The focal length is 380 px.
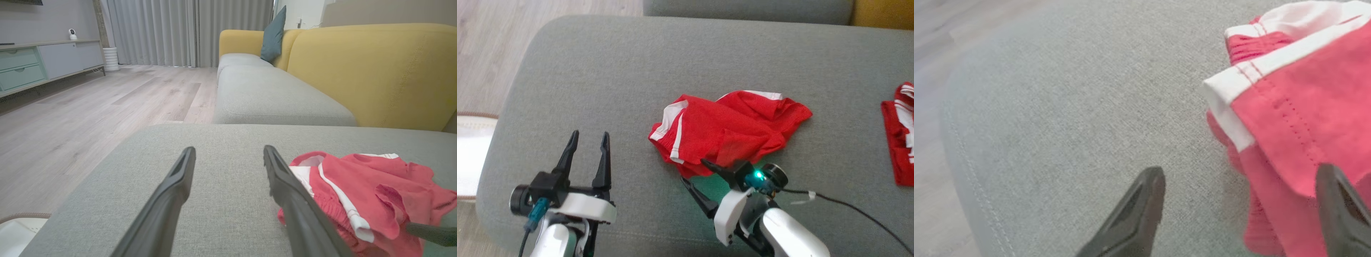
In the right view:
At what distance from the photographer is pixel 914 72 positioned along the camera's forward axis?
1.385 m

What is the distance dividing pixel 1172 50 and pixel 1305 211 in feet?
0.690

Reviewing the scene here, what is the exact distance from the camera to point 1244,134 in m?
0.121

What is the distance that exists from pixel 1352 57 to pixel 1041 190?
204 millimetres

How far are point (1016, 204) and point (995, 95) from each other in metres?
0.129

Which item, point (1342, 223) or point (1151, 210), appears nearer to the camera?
point (1342, 223)

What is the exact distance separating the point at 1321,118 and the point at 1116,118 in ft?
0.564

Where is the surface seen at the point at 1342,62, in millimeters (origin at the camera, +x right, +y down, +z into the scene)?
(73, -25, 127)

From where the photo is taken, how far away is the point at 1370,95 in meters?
0.123

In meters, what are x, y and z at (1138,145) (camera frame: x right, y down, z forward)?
(-0.002, 0.011, 0.244)

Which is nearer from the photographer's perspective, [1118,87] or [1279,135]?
[1279,135]

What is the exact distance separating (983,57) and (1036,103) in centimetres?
12.8

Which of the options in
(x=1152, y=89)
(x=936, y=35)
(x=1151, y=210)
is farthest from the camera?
(x=936, y=35)

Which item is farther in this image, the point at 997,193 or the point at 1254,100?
the point at 997,193

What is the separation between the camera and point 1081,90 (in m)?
0.308

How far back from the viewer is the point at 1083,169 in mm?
254

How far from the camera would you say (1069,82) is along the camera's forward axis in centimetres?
32.3

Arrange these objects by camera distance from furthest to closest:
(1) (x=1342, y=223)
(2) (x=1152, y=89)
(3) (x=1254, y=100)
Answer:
(2) (x=1152, y=89), (3) (x=1254, y=100), (1) (x=1342, y=223)

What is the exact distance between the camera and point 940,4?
1765mm

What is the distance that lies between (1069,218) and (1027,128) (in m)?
0.098

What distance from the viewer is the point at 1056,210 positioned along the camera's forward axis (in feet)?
0.799

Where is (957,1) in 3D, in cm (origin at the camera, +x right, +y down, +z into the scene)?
(-72.5, -50.6, 172.7)

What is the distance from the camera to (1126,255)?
3.21 inches
